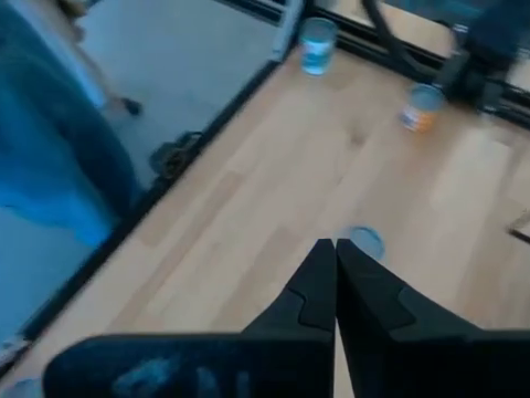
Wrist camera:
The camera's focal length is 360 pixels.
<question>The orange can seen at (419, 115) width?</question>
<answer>approx. 2.0 inches</answer>
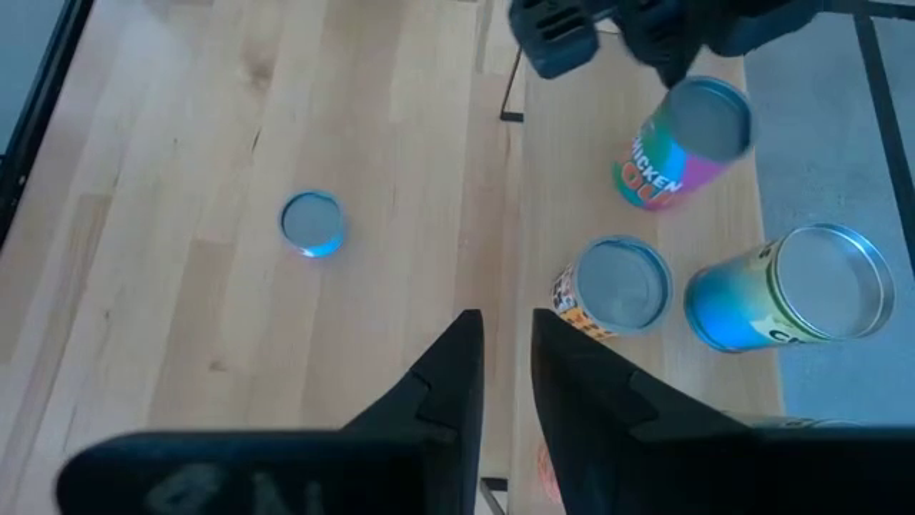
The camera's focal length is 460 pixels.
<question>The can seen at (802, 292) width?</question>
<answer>approx. 2.4 inches</answer>
